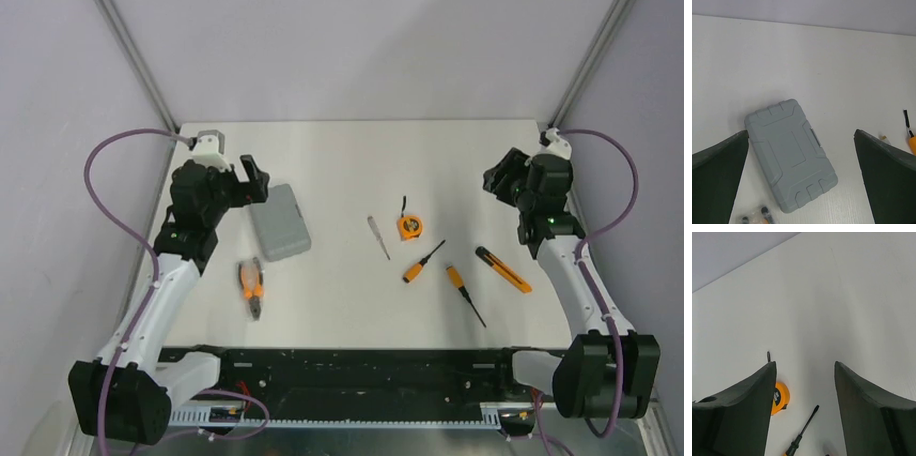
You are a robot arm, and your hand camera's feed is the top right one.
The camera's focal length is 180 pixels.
Along the direction of approach, how far does the grey case near x=790, y=154 lie ahead of the tips in m? Tell me briefly.
The approach depth from the fingertips to the grey case near x=790, y=154 is about 0.075 metres.

How far do the fingertips need to slide left or right to match up with the grey case near x=790, y=154 in m? Tell me briefly.
Taken left-right from the claw, the grey case near x=790, y=154 is located 0.018 metres left.

